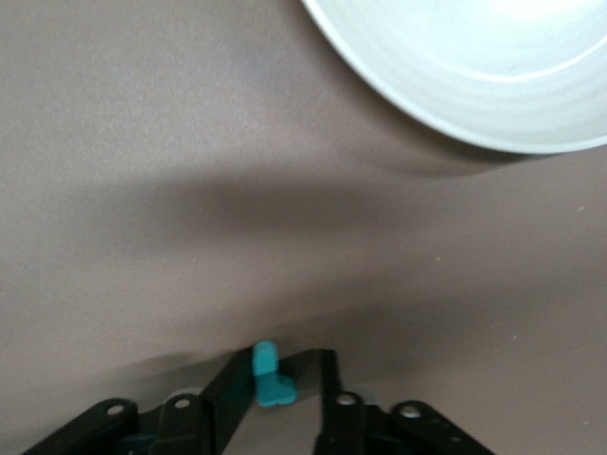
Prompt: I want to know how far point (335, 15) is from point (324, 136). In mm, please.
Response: It's about 41 mm.

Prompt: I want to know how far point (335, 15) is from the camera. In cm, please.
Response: It's roughly 12.0 cm from the lens.

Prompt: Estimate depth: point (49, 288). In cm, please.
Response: It's about 13.8 cm away.

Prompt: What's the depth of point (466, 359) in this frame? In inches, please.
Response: 6.7 in or so.

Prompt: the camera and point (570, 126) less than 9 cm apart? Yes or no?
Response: No

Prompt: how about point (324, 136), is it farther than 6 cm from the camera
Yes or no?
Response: Yes

